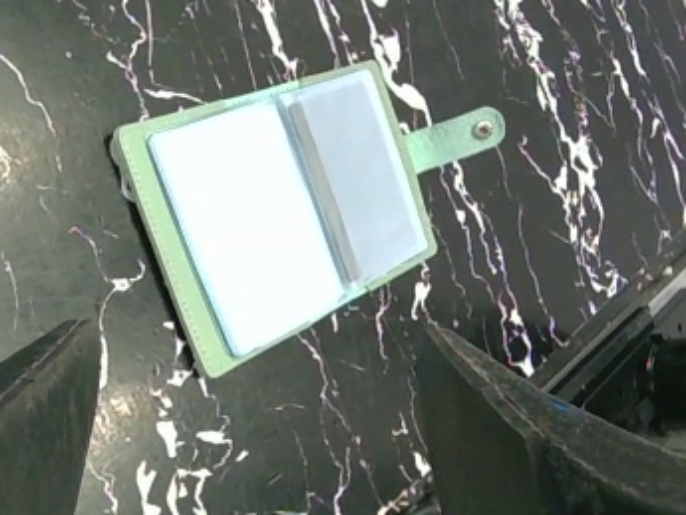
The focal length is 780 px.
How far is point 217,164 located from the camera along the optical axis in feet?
1.03

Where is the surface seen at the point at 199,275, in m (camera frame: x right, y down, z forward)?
(-0.057, 0.007, 0.304)

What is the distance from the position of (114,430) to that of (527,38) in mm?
369

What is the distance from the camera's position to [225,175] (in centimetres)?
31.6

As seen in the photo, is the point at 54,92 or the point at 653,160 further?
the point at 653,160

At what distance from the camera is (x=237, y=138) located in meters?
0.32

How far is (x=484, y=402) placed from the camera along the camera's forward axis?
10.7 cm

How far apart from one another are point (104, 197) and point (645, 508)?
0.831 feet

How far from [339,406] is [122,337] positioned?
0.371 ft

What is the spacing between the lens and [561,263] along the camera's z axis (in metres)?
0.50

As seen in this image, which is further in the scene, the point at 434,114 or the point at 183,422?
the point at 434,114

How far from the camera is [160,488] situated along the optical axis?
287mm

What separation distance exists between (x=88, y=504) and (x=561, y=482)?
8.90 inches

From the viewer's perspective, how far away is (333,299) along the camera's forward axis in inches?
13.54

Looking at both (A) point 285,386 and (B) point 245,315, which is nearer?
(B) point 245,315

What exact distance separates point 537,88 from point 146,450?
0.35m

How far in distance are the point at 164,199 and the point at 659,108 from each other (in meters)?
0.46

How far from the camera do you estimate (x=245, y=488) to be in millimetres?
314

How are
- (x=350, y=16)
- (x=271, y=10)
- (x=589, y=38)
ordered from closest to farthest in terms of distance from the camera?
1. (x=271, y=10)
2. (x=350, y=16)
3. (x=589, y=38)

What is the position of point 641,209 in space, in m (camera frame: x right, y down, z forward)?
(0.213, -0.034, 0.582)

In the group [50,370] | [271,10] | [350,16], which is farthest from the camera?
[350,16]

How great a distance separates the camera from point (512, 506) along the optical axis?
0.10 metres

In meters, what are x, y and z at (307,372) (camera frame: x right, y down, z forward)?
(-0.016, 0.051, 0.345)
